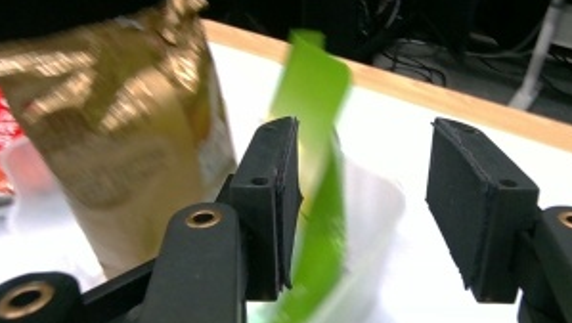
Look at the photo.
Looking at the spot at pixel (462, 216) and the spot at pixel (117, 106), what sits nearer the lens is the spot at pixel (462, 216).
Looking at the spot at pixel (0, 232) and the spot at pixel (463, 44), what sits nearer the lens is the spot at pixel (0, 232).
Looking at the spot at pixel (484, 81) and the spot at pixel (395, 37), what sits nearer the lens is the spot at pixel (484, 81).
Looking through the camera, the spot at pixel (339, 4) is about 1.5 metres away.
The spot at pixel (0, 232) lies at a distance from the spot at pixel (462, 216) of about 0.4 metres.
